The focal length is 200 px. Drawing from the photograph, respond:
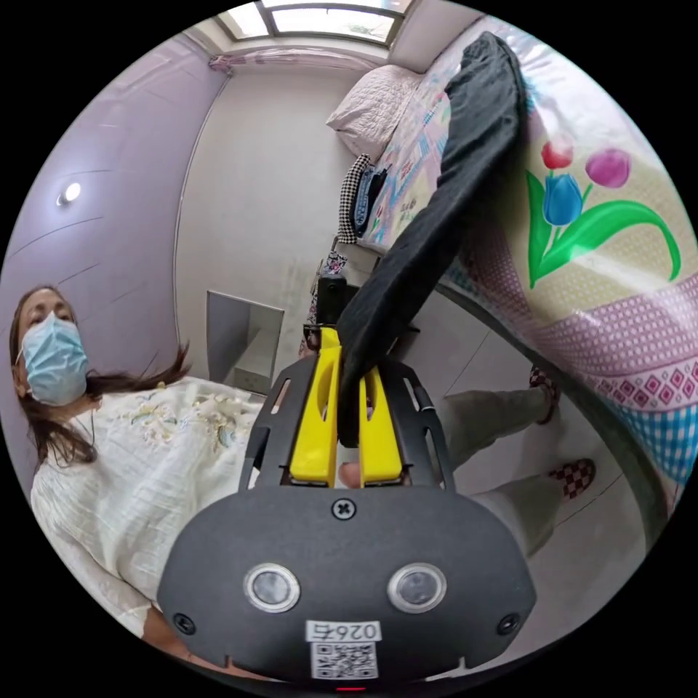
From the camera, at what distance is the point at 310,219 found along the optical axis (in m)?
1.560

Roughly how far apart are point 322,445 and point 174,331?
2.902m

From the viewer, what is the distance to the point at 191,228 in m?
1.418

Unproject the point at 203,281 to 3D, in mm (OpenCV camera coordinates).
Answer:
(-1538, -774, 1771)

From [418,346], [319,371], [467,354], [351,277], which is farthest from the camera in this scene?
[351,277]

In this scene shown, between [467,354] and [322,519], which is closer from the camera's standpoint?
[322,519]

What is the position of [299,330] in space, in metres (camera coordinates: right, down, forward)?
(-0.563, -0.276, 2.250)

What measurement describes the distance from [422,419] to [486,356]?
99.4 centimetres

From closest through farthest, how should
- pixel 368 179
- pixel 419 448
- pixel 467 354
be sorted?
1. pixel 419 448
2. pixel 368 179
3. pixel 467 354

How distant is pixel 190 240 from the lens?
4.870 ft

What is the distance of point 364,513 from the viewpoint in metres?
0.044

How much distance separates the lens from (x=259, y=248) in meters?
1.668

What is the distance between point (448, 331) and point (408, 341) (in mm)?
404

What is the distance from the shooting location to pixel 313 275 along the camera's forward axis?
6.195 feet

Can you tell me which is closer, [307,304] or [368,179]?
[368,179]

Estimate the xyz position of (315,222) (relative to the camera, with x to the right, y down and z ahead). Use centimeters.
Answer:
(-29.6, -117.1, 158.0)

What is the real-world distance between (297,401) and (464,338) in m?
1.137

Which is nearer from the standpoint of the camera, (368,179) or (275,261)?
(368,179)

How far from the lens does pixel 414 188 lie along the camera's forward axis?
13.04 inches

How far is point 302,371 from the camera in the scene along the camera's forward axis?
98mm

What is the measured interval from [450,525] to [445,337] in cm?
126.2

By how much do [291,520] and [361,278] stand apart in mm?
2048

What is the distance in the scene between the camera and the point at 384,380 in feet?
0.308
